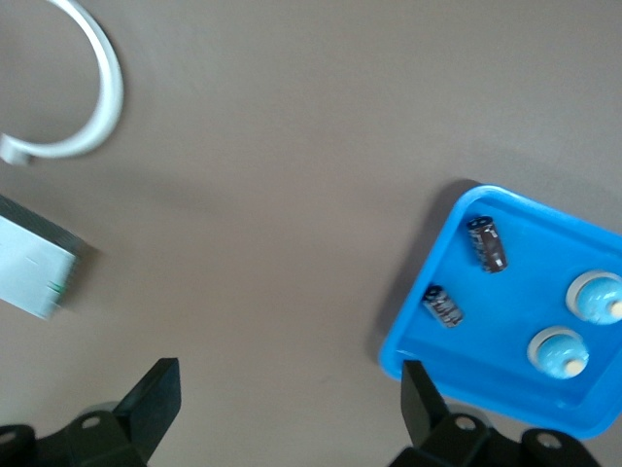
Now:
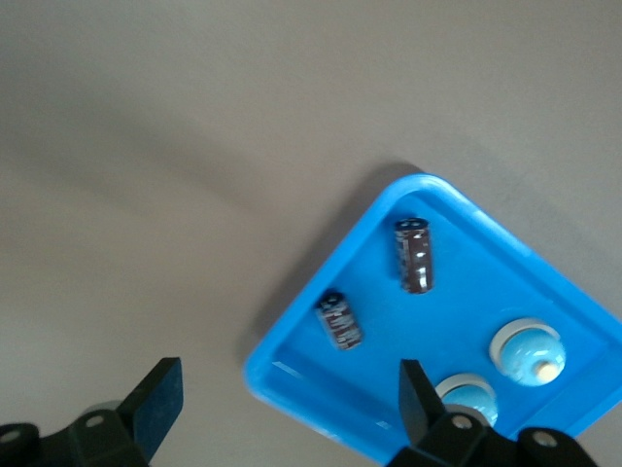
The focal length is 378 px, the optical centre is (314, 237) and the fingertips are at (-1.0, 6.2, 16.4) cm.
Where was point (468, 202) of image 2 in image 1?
[519, 197]
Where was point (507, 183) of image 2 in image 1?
[544, 173]
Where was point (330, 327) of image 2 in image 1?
[437, 312]
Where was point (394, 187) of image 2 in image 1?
[461, 200]
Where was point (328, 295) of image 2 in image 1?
[429, 289]
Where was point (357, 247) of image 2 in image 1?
[444, 249]
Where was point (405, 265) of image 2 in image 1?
[482, 253]
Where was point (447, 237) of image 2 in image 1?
[509, 225]
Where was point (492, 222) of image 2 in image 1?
[540, 205]
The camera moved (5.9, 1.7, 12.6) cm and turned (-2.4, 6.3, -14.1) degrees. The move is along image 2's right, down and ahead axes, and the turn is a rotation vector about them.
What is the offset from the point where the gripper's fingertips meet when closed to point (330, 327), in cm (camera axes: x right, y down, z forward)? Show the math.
Same point in image 1: (437, 312)
Lens distortion: small
Corrected for the turn = (437, 312) rotated by (2.4, -6.3, 14.1) degrees = (373, 316)
Shift in x = 373 - 330 = 43 px
Pixels from centre = 373 - 314 = 59 px
Depth = (focal length * move right - pixels from centre * move ahead) / shift = (378 * 5.9 - 59 * 12.6) / 43 = (2230.2 - 743.4) / 43 = 1486.8 / 43 = 34.6 cm
Right of the camera = (x - centre x) * depth / focal length = (330 - 314) * 34.6 / 378 = 1.5 cm
Down from the camera = (y - centre y) * depth / focal length = (327 - 237) * 34.6 / 378 = 8.2 cm
Offset = (right, down, depth) - fingertips = (1.5, 8.2, 34.6) - (-1.0, 6.2, 16.4) = (2.5, 2.0, 18.2) cm
Between the fingers? no
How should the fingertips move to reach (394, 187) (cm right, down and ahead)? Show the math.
Same point in image 1: (461, 200)
Lens distortion: small
Corrected for the turn = (461, 200) rotated by (2.4, -6.3, 14.1) degrees = (422, 217)
Shift in y = 217 - 187 = 30 px
Pixels from centre = 217 - 237 = -20 px
Depth = (focal length * move down - pixels from centre * move ahead) / shift = (378 * 1.7 - (-20) * 12.6) / 30 = (642.6 - (-252)) / 30 = 894.6 / 30 = 29.8 cm
Right of the camera = (x - centre x) * depth / focal length = (394 - 314) * 29.8 / 378 = 6.3 cm
Down from the camera = (y - centre y) * depth / focal length = (187 - 237) * 29.8 / 378 = -3.9 cm
Offset = (right, down, depth) - fingertips = (6.3, -3.9, 29.8) - (-1.0, 6.2, 16.4) = (7.3, -10.1, 13.4) cm
Between the fingers? no
